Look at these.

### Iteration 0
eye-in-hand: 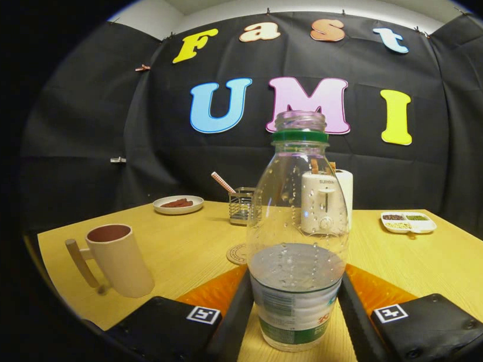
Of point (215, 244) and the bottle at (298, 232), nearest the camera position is the bottle at (298, 232).

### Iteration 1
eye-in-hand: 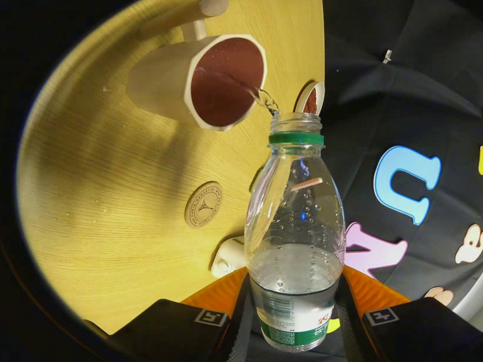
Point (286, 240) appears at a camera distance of 9.1 centimetres.

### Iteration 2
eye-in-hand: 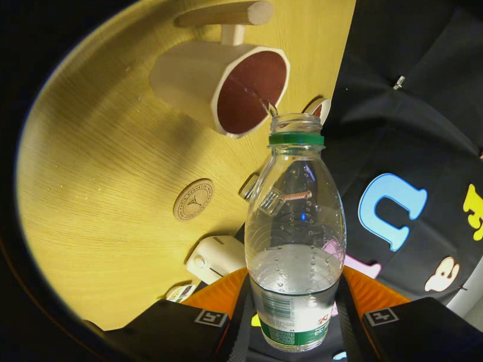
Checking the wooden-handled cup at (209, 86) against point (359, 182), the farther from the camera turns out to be point (359, 182).

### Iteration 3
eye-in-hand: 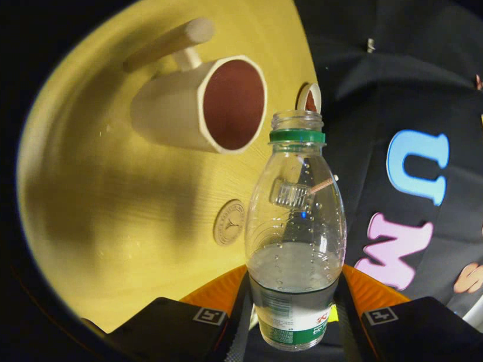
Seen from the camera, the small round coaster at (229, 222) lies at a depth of 32.6 centimetres.
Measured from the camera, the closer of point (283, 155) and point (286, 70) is point (283, 155).
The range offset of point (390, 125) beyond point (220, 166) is 29.3 centimetres.

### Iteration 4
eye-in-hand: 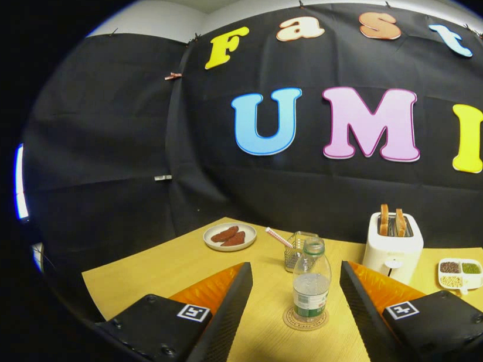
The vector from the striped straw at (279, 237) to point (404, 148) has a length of 50.3 centimetres.
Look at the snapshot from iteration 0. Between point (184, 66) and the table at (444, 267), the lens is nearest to the table at (444, 267).
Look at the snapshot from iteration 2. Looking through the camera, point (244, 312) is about 8.0 centimetres away.
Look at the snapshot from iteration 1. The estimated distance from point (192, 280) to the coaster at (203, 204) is 20.1 centimetres.
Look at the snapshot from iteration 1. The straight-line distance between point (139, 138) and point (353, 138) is 75.4 centimetres.
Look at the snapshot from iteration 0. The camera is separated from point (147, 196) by 111.9 centimetres.
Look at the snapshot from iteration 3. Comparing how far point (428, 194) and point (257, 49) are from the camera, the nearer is point (257, 49).
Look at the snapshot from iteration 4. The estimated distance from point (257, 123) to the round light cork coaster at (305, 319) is 77.5 centimetres.
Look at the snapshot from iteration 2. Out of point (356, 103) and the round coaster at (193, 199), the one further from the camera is point (356, 103).
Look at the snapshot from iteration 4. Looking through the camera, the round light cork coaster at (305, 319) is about 23.4 centimetres away.
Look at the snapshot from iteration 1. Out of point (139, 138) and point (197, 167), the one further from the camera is point (197, 167).
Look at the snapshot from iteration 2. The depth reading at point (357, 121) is 76.5 centimetres.
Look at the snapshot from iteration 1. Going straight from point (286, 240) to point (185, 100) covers 10.8 centimetres.
